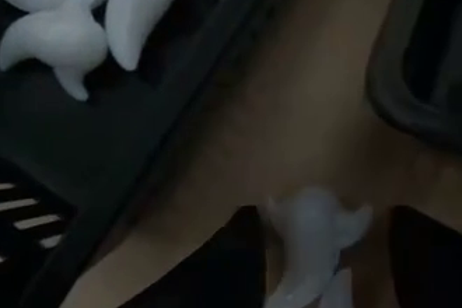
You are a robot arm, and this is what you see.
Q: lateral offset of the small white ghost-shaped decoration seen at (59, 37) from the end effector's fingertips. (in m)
Looks like 0.062 meters left.
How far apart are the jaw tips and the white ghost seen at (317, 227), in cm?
I estimate 1.2 centimeters.
